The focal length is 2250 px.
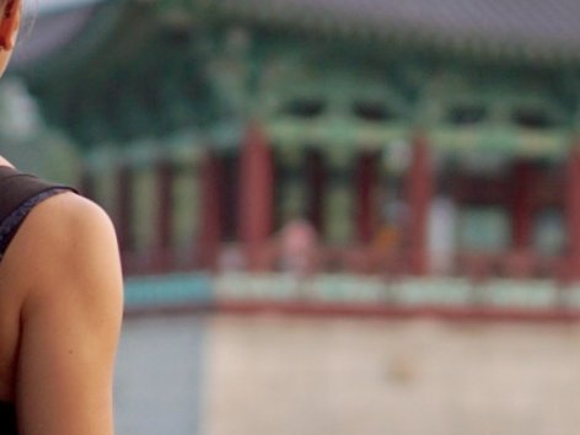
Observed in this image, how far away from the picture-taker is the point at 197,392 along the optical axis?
19.9 meters

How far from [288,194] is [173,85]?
1.99 meters

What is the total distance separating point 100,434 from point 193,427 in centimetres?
1778

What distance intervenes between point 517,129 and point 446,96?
761 mm

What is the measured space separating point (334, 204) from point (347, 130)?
9.01ft

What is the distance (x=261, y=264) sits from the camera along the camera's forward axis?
781 inches

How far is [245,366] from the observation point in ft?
64.9

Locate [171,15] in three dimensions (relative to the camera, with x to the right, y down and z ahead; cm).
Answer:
(-100, -171, 1919)

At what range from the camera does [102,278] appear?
2.18 m

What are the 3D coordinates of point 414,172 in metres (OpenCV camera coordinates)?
(1.13, -0.41, 20.38)

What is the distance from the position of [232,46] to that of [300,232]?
1.82 metres

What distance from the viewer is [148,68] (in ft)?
72.2

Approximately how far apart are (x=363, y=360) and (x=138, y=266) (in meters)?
2.90

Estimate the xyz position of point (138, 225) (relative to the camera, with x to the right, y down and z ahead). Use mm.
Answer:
(-1864, 99, 27808)

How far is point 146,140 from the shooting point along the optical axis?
75.3ft

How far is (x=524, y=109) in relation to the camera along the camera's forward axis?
21.2 meters

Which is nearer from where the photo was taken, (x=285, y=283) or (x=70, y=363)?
(x=70, y=363)

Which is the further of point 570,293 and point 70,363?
point 570,293

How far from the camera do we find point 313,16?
762 inches

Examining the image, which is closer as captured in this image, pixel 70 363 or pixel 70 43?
pixel 70 363

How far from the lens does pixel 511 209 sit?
2272cm
